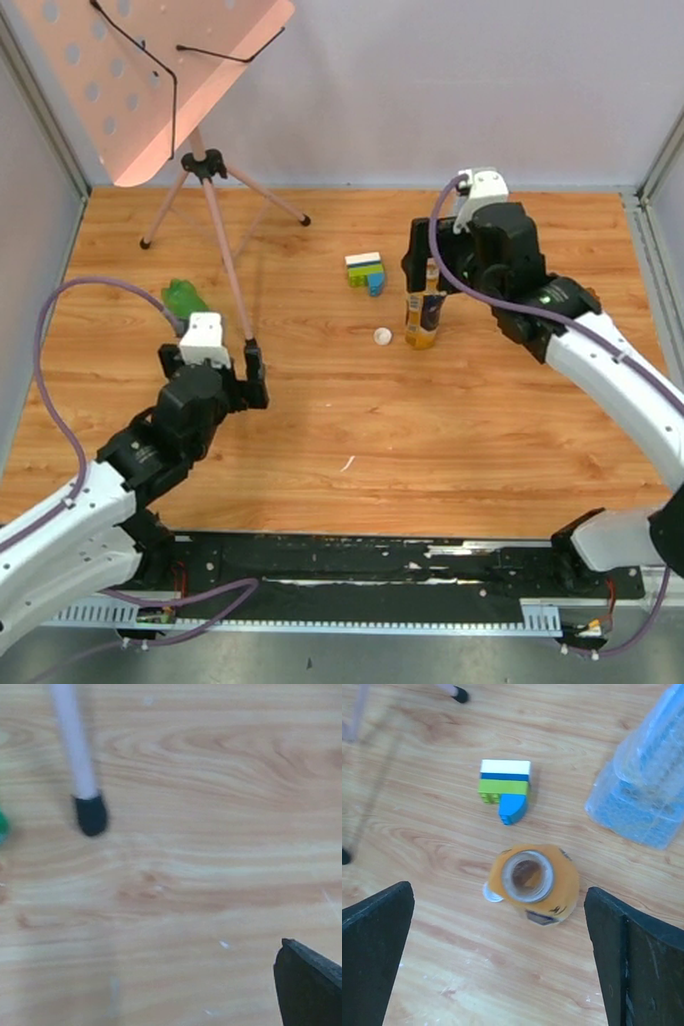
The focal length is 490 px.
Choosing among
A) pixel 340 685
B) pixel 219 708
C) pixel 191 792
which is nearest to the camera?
pixel 191 792

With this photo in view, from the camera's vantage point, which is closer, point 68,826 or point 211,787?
point 68,826

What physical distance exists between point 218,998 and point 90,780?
14.1cm

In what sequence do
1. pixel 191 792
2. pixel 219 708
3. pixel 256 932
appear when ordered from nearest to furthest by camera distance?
1. pixel 256 932
2. pixel 191 792
3. pixel 219 708

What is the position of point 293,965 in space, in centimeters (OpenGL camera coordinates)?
(3.3, -3.0, -13.4)

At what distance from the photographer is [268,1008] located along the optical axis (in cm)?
27.4

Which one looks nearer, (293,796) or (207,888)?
(207,888)

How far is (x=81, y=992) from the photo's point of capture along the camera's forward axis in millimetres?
262

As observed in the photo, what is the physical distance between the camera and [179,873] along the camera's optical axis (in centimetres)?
29.8

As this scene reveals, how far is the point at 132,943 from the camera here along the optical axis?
0.277 meters

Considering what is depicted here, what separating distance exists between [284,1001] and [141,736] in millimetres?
233

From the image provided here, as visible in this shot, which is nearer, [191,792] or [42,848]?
[42,848]

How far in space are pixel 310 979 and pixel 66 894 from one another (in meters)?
0.188

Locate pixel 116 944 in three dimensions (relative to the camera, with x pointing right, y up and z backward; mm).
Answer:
(-31, -51, -276)

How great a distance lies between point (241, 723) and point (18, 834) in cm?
16.9

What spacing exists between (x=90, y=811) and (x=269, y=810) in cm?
11.7

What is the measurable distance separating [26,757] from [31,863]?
0.074 m

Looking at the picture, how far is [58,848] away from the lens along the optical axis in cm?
29.3

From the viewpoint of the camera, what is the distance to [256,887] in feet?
0.991

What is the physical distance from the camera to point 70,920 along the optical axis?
0.909 feet

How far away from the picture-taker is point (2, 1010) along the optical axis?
0.828 ft

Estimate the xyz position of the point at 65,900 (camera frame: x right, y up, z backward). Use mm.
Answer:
(-62, -26, -281)

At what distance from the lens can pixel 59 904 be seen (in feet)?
0.918
